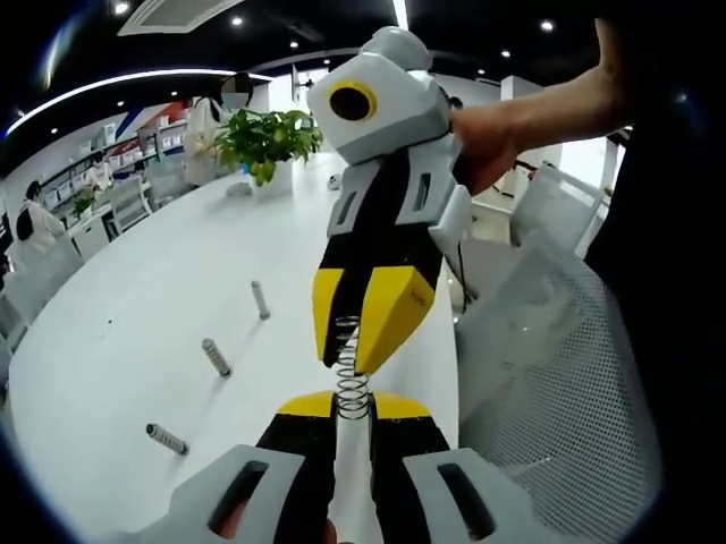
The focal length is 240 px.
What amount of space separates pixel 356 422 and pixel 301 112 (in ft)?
2.511

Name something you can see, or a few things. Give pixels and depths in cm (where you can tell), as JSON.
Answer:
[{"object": "pin", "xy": [217, 358], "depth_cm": 21.4}, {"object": "pinched spring", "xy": [354, 380]}]

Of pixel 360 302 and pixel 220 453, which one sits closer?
pixel 360 302

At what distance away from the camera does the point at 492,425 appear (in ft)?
0.662

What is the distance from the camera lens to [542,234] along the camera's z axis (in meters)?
0.202

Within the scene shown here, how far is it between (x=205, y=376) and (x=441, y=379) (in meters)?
0.272

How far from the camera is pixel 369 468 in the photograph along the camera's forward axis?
162 millimetres

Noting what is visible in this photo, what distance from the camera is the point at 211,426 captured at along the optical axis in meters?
0.179

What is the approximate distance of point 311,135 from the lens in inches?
26.03

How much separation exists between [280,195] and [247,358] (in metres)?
0.649

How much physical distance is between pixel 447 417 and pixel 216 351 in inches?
9.65

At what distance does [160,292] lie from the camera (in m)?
0.345

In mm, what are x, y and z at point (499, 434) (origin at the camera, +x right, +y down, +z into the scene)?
(158, 169, 191)

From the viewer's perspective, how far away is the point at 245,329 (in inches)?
11.51

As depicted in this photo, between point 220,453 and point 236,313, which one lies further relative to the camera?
point 236,313

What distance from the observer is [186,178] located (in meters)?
1.211

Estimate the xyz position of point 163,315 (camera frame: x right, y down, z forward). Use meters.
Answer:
(-0.320, 0.056, 0.300)

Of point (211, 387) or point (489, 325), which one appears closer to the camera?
point (211, 387)
